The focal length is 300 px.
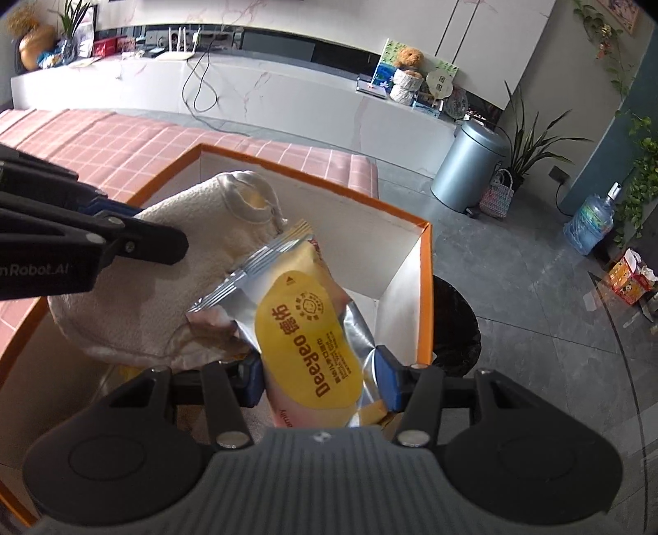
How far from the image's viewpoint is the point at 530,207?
1.681 meters

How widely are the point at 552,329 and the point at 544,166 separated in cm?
115.2

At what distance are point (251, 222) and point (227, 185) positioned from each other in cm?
2.7

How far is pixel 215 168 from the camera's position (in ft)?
0.796

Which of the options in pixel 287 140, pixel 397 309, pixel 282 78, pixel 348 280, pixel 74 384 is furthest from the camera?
pixel 287 140

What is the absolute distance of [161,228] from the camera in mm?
142

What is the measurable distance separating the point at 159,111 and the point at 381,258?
63.31 inches

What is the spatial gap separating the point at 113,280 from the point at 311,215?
16.7 cm

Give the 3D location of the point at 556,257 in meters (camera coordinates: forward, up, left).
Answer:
(1.399, 0.122, -1.332)

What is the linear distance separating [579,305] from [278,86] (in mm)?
1828

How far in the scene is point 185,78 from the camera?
115.2 centimetres

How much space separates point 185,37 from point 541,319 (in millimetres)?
2163

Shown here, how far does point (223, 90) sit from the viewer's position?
121.1 centimetres

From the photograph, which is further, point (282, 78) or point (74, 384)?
point (282, 78)

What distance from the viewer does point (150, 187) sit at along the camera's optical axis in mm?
189

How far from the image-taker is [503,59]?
42.66 inches

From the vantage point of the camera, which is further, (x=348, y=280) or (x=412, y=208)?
(x=412, y=208)

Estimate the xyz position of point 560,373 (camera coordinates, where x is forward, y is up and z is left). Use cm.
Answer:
(87.9, -36.2, -90.2)

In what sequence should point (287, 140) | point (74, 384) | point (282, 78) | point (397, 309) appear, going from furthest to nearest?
point (287, 140), point (282, 78), point (397, 309), point (74, 384)

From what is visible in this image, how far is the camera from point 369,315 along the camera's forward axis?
30.2 centimetres

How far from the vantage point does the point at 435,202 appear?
4.358 ft

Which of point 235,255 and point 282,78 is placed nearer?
point 235,255

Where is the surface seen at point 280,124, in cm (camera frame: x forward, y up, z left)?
(134.0, 73.3, 20.9)
